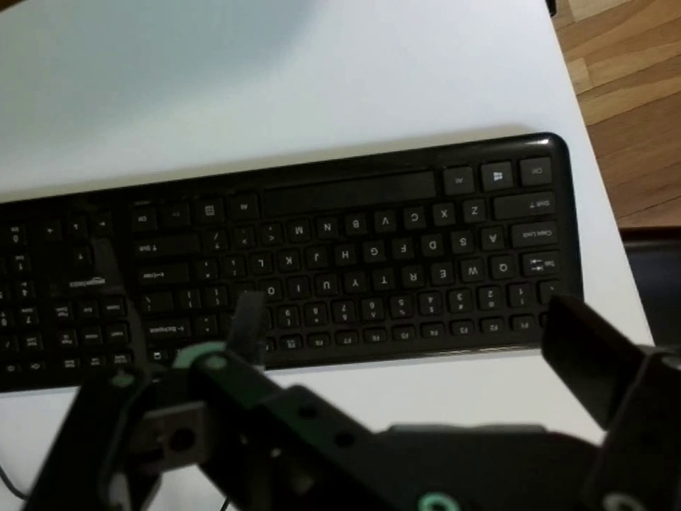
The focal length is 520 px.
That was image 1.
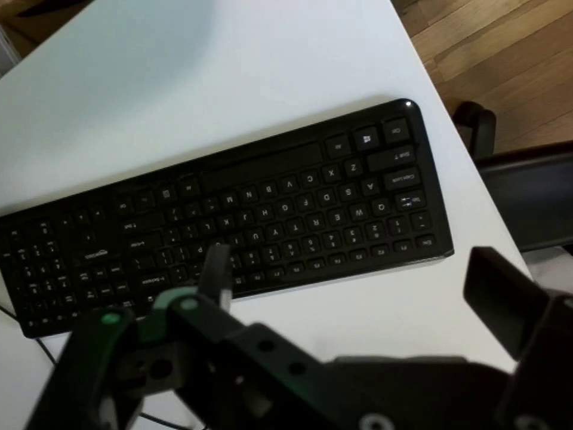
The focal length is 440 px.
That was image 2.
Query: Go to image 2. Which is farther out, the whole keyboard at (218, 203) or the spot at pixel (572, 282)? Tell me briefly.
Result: That's the spot at pixel (572, 282).
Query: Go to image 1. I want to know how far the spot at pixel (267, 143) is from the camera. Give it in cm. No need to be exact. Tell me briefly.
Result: Approximately 35 cm.
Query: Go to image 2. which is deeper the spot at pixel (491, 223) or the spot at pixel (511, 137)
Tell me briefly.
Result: It would be the spot at pixel (511, 137).
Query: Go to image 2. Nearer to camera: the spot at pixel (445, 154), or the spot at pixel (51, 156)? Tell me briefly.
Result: The spot at pixel (445, 154), it seems.
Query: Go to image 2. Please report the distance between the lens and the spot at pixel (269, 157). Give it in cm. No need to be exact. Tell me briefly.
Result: 38 cm.
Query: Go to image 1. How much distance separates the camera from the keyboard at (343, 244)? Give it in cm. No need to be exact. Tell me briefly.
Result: 34 cm, roughly.
